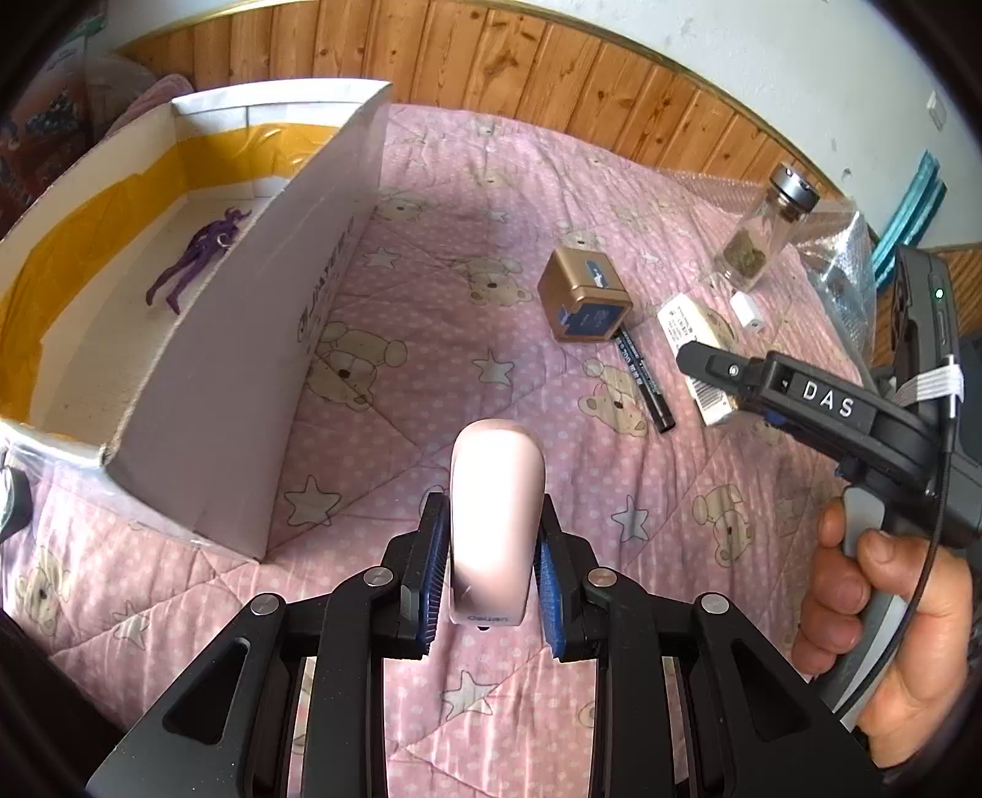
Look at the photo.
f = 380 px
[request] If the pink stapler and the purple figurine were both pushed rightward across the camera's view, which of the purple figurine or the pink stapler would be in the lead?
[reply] The pink stapler.
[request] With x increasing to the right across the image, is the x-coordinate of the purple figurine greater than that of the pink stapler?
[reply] No.
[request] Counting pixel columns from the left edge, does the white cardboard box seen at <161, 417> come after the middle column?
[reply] No.
